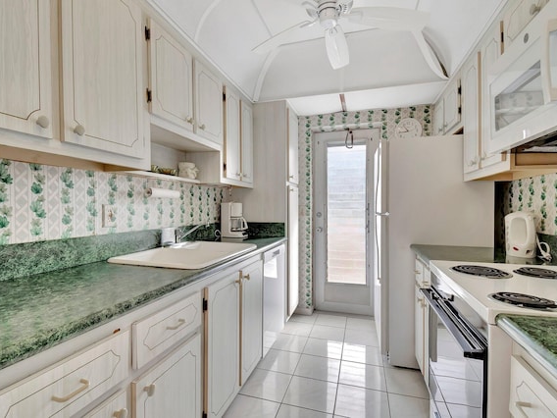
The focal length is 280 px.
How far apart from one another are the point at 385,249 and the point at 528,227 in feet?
2.85

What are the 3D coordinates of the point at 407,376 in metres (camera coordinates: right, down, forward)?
(0.93, 1.21, 2.04)

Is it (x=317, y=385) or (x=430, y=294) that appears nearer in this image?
(x=430, y=294)

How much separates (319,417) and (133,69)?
84.2 inches

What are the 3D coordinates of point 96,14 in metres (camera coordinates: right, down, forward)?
(-0.74, -0.80, 1.14)

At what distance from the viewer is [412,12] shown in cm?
137

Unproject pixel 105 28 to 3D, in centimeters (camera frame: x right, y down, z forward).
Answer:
(-73, -76, 118)

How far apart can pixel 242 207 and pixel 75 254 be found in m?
1.65

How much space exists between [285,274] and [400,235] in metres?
1.19

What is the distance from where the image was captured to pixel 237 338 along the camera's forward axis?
173 centimetres

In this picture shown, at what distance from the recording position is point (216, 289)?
4.76ft

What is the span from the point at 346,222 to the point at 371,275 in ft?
2.16

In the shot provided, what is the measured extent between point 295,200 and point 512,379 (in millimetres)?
2417

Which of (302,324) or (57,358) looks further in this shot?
(302,324)

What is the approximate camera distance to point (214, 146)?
6.89 feet

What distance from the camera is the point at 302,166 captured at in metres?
3.33

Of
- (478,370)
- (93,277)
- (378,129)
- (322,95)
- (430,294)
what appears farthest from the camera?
(378,129)

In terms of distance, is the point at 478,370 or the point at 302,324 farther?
the point at 302,324

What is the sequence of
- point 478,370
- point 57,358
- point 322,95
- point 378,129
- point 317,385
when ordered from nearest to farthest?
point 57,358
point 478,370
point 317,385
point 322,95
point 378,129

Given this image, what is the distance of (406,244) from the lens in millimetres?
2139

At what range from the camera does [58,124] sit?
992 millimetres

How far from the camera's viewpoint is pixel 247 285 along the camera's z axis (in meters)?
1.83

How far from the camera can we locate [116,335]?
2.78ft
